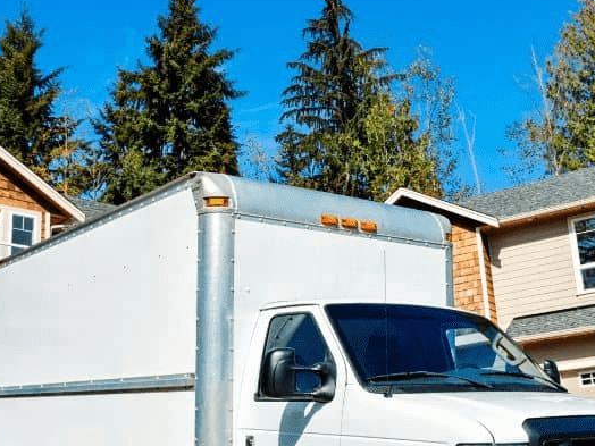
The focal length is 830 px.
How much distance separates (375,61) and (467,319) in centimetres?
3149

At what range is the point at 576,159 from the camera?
33485 mm

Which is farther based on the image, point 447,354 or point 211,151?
point 211,151

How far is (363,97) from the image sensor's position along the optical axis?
36.4m

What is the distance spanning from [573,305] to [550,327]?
1.19 meters

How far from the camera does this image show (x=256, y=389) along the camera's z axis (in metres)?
5.83

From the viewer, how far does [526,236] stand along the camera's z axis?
20.0 m

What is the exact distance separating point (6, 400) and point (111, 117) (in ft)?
91.1

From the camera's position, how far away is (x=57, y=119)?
39906mm

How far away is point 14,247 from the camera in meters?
16.9

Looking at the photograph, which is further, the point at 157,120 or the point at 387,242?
the point at 157,120

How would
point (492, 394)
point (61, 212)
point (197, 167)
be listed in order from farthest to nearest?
point (197, 167), point (61, 212), point (492, 394)

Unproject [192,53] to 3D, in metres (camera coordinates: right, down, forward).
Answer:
(-4.36, -7.04, 35.34)

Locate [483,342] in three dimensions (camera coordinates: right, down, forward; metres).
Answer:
(1.39, 0.89, 6.11)

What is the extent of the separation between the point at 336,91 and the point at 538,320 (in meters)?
19.8

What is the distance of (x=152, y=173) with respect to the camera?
107 feet

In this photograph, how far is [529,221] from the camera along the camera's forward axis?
781 inches

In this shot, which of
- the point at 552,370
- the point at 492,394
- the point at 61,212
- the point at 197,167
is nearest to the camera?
the point at 492,394

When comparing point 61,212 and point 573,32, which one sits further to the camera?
point 573,32

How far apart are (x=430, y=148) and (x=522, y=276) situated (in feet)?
57.9

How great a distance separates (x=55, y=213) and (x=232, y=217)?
42.9ft

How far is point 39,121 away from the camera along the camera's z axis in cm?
3910

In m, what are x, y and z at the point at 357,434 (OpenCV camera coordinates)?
(0.37, 1.31, 5.05)
